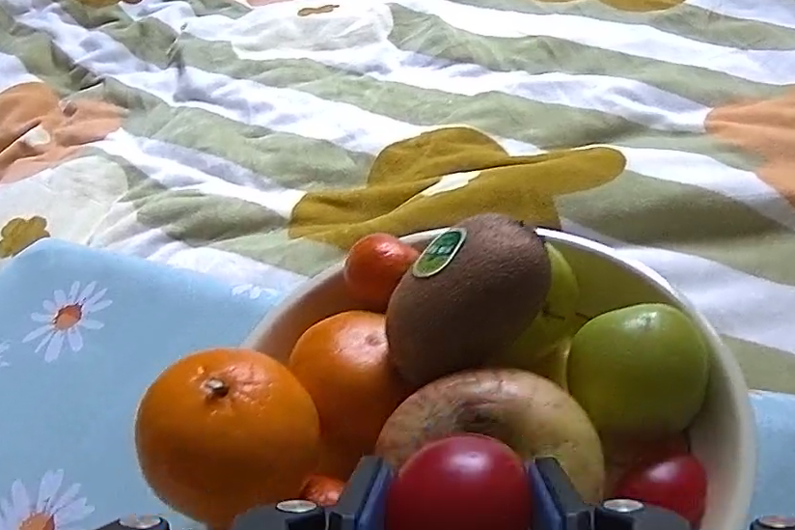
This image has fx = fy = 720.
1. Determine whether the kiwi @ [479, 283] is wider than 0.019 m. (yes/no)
Yes
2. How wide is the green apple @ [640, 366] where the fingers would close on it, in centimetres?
It measures about 5.2 cm.
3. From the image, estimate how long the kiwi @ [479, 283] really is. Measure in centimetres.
It's 6.4 cm long.
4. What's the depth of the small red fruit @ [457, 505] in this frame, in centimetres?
Depth: 12.5 cm.
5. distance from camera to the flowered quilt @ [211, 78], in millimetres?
Around 875 mm.
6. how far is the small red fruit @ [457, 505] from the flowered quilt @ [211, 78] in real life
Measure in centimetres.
It's about 87.9 cm.
